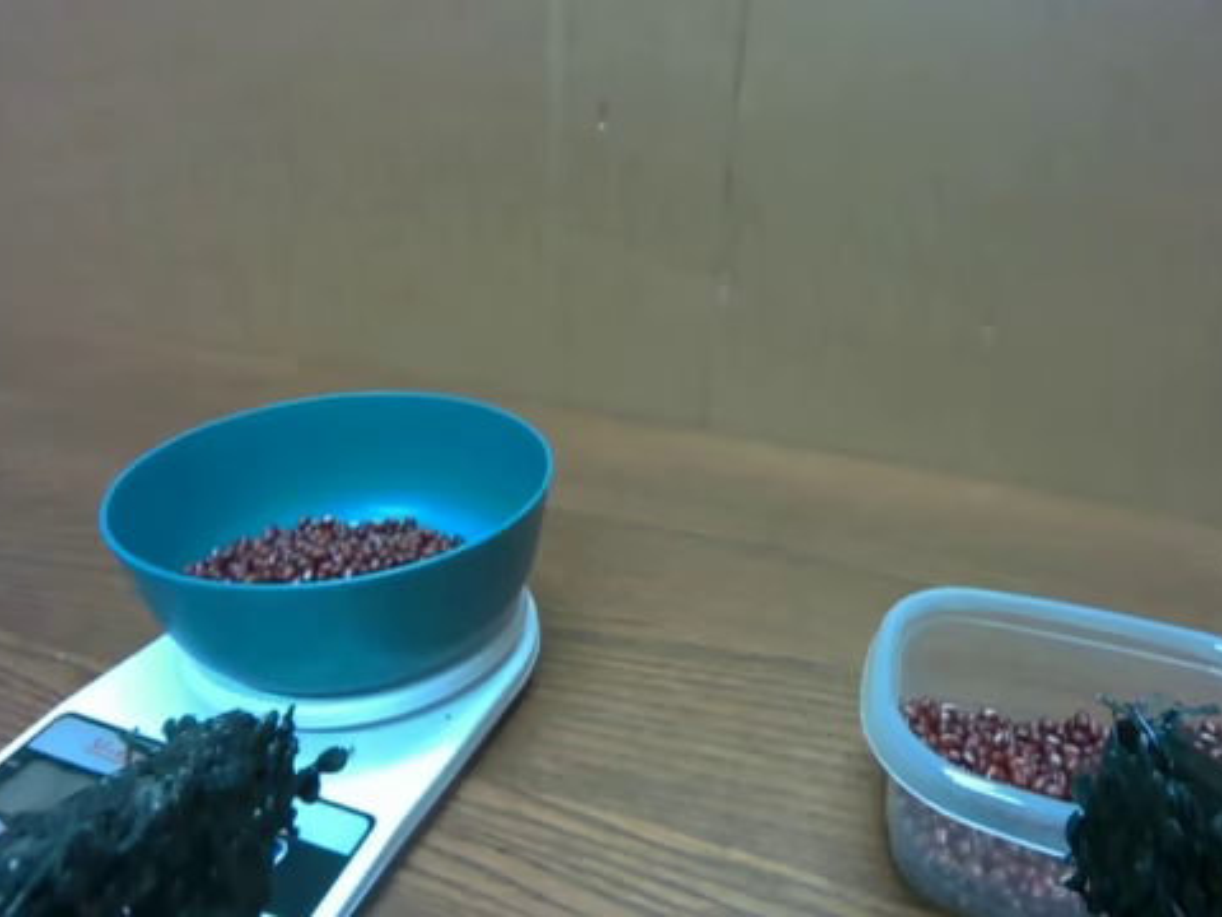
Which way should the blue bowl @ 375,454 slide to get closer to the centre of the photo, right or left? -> right
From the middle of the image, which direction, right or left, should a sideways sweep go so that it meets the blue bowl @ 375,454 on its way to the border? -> left
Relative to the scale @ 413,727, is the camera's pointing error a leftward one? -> no
